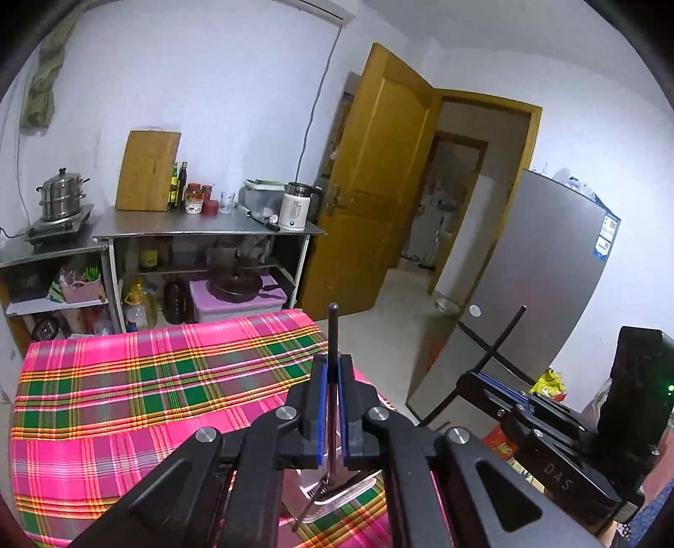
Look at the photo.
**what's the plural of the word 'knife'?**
knives

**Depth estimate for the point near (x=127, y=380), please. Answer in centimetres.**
34.5 centimetres

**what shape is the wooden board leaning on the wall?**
rectangular

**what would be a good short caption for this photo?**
robot gripper in a home kitchen

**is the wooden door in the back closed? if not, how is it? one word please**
open

